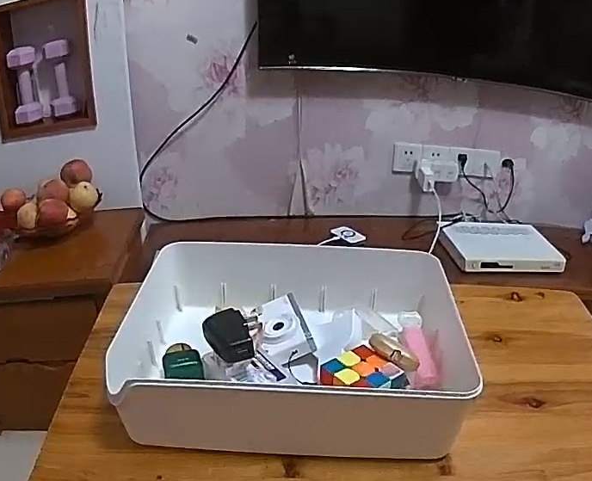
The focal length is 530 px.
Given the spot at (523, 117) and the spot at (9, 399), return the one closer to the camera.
The spot at (9, 399)
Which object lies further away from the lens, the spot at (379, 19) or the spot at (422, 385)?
The spot at (379, 19)
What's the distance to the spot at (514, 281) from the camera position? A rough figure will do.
Around 4 ft
